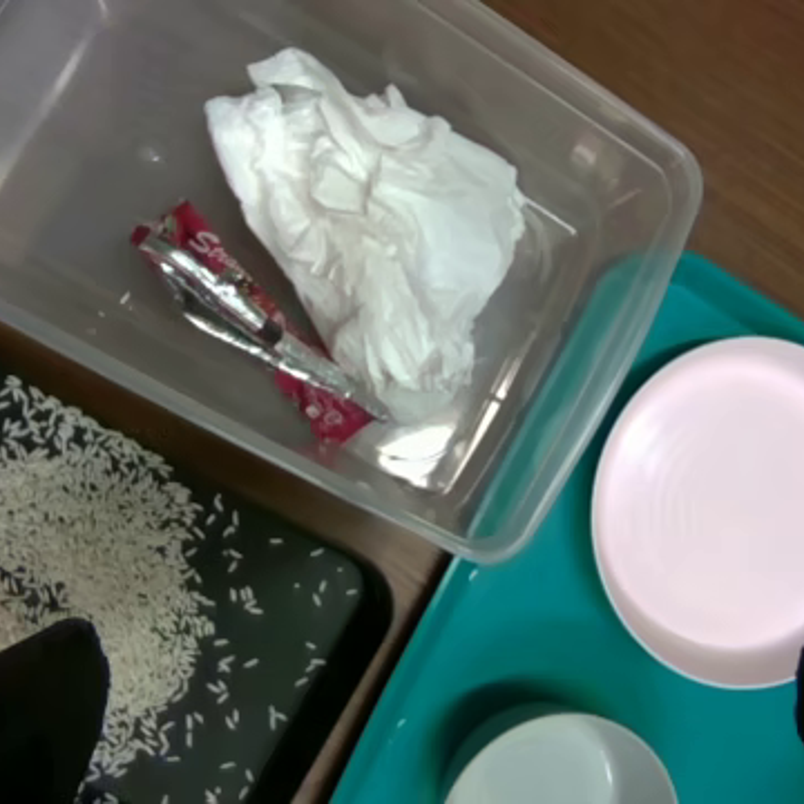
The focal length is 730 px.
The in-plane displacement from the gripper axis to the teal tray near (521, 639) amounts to 1.3 in right and 8.0 in down.
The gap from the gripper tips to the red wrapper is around 10.0 in.
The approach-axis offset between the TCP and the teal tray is 8.4 in.
